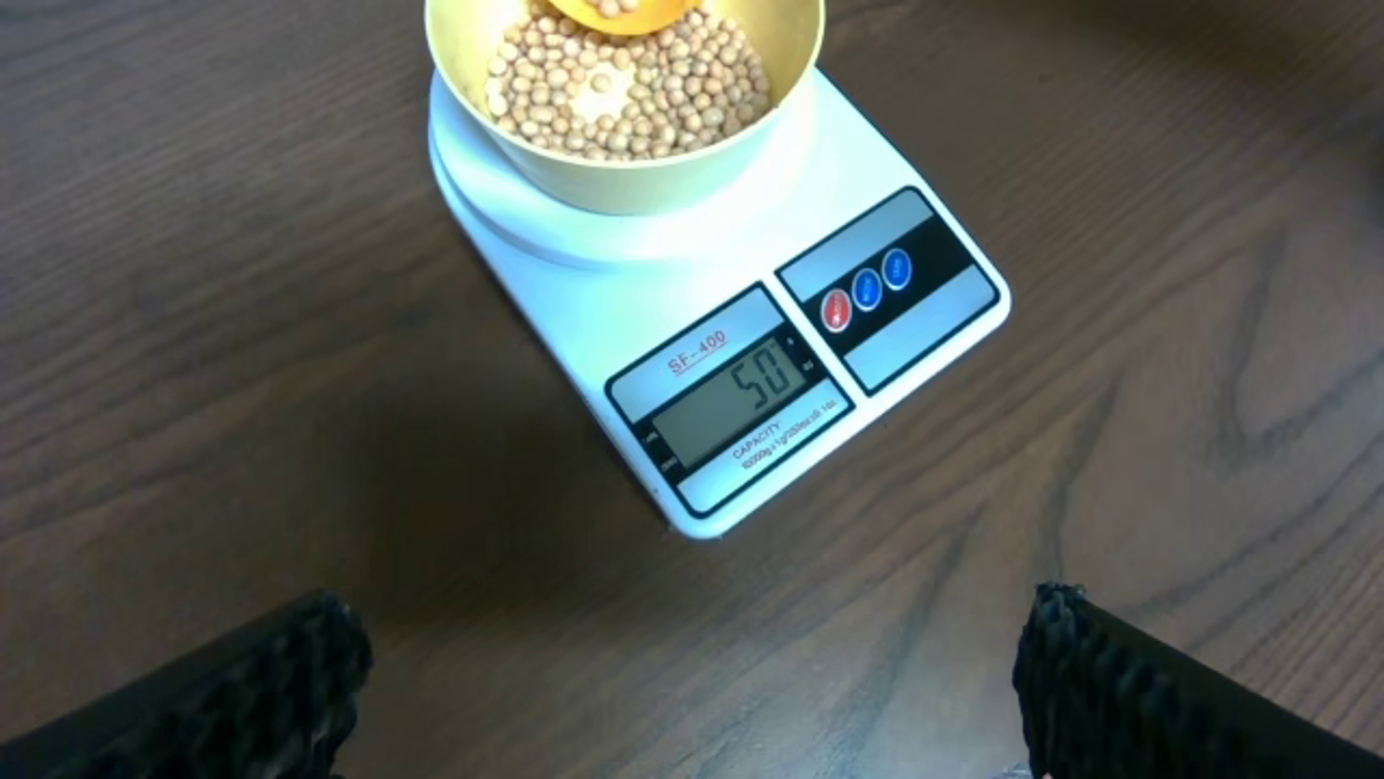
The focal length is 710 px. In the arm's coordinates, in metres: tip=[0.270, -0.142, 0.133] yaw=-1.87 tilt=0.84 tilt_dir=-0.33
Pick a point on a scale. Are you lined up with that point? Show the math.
Scale: at (822, 325)
Going straight down, the gripper lands at: (675, 658)
Error right in the image ~ 0.049 m
Error up in the image ~ 0.109 m
Image right, in the arm's axes = (cos(yaw), sin(yaw)) = (cos(-1.87), sin(-1.87)) = (-0.295, -0.956)
Image up, in the arm's axes = (-sin(yaw), cos(yaw)) = (0.956, -0.295)
Move = error right * image right + error up * image up = 0.049 * (-0.295, -0.956) + 0.109 * (0.956, -0.295) = (0.090, -0.079) m
New position = tip + move = (0.270, -0.142) + (0.090, -0.079) = (0.360, -0.221) m
Distance to move = sqrt(0.090**2 + (-0.079)**2) = 0.120 m
Lined up (within 0.02 m)? 0.120 >= 0.02, so no
